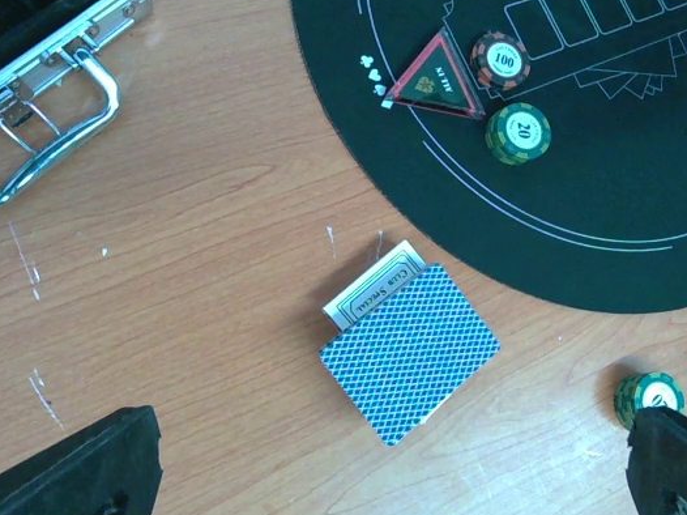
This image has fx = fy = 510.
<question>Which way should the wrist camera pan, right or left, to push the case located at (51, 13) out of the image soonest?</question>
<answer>Right.</answer>
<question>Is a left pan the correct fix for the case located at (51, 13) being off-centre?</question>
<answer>Yes.</answer>
